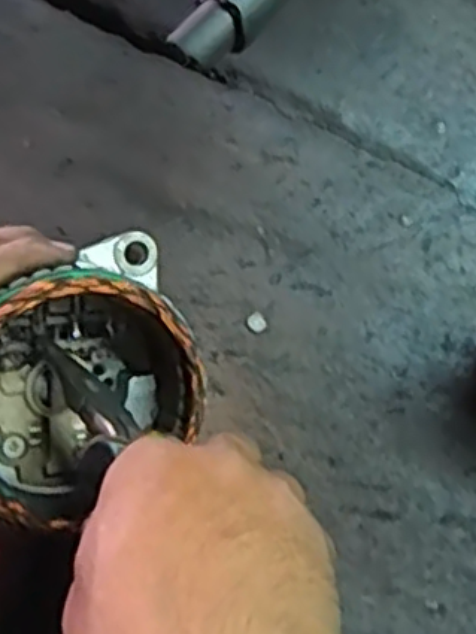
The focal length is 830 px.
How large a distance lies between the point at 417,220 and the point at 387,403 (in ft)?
0.395

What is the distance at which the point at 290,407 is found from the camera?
534mm

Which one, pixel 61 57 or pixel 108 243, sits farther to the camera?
pixel 61 57

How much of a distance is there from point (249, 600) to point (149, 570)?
0.111 feet

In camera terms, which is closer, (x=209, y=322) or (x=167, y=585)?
(x=167, y=585)

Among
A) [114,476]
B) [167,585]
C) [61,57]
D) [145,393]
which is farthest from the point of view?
[61,57]

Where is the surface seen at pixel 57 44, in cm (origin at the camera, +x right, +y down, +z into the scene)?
(-12.6, -19.1, 57.7)

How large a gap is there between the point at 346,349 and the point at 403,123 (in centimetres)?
15.8

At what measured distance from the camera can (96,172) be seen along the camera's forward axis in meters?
0.570

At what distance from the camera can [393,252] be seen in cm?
53.7

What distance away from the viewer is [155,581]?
279 millimetres

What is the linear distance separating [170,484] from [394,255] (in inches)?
10.96

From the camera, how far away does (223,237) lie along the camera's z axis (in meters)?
0.553

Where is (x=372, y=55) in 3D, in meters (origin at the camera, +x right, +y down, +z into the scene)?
(0.092, -0.180, 0.555)

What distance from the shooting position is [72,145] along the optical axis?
568 mm

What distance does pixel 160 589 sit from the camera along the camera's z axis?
0.905 feet

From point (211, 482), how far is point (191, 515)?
0.017 meters

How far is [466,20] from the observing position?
0.557 metres

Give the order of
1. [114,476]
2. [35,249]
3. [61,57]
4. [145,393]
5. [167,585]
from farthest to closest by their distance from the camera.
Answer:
1. [61,57]
2. [145,393]
3. [35,249]
4. [114,476]
5. [167,585]

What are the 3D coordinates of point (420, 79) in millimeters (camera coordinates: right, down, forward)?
(125, -163, 551)

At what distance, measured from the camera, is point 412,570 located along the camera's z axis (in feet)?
1.675

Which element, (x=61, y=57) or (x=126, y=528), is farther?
(x=61, y=57)

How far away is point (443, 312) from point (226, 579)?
0.299 meters
